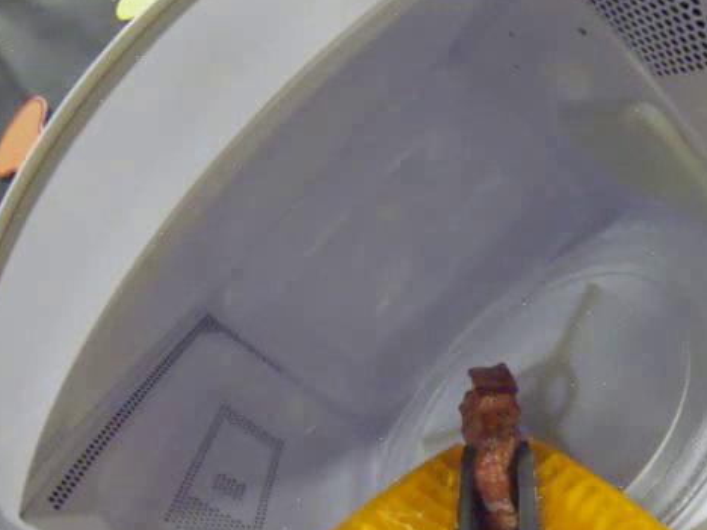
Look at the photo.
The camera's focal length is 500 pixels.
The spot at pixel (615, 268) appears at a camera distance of 10 in.
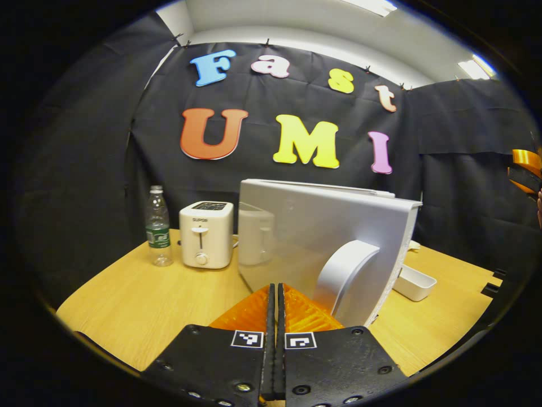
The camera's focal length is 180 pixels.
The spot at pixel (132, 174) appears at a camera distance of 25 in.
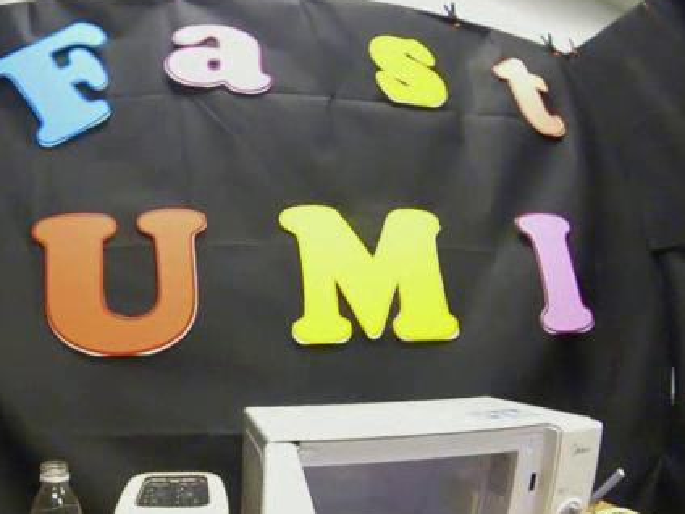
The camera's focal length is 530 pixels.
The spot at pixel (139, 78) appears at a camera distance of 37 in.
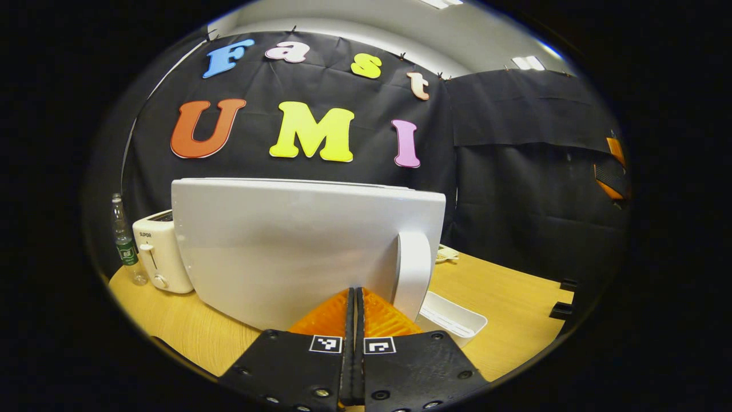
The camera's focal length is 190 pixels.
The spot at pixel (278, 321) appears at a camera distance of 6 in.
